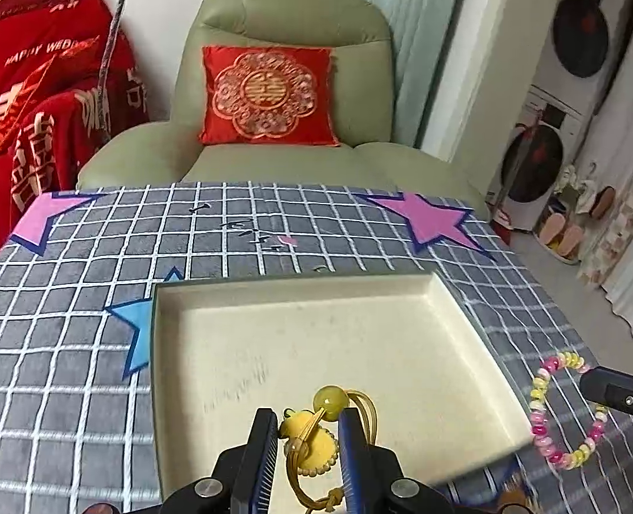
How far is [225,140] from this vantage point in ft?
3.28

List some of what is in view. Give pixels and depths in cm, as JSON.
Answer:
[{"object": "cream tray", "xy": [334, 335], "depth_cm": 32.1}, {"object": "yellow corded pendant", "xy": [313, 441], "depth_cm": 11.0}]

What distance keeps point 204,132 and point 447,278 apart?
0.86 m

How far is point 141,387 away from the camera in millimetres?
244

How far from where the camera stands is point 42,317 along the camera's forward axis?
0.27 meters

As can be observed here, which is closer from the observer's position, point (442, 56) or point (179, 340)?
point (179, 340)

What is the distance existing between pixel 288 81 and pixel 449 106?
2.024ft

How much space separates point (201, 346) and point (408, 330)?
199 mm

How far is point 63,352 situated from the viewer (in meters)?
0.25

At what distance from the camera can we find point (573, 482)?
0.747 ft

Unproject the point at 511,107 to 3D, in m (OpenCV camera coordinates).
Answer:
(0.741, -0.612, 1.183)

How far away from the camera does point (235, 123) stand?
0.99 m

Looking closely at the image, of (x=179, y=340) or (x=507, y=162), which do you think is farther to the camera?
(x=507, y=162)

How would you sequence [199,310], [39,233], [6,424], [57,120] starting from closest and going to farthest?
[6,424]
[199,310]
[39,233]
[57,120]

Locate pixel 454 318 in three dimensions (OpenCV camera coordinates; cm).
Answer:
(14.3, 6.0, 35.3)

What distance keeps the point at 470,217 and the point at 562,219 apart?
1.77 metres

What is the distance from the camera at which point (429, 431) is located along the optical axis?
0.26 meters

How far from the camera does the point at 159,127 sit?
0.88 m
